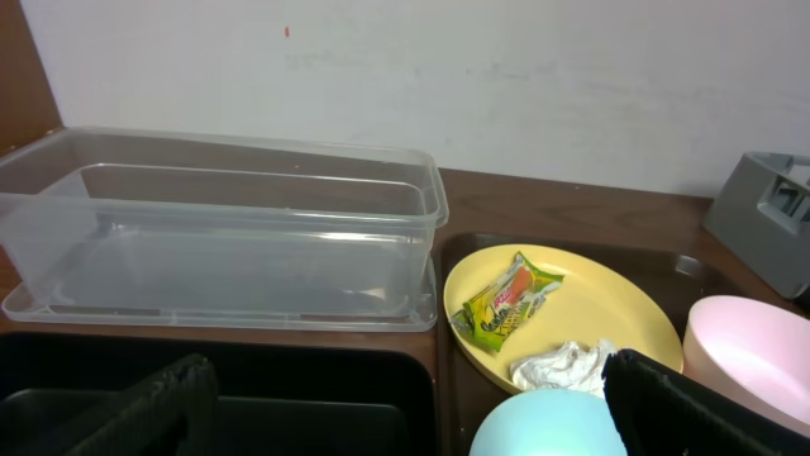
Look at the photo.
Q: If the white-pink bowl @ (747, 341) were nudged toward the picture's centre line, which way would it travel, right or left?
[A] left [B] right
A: A
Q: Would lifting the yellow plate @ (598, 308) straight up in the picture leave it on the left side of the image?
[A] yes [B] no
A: B
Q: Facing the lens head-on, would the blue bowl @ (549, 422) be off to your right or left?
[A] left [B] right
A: A
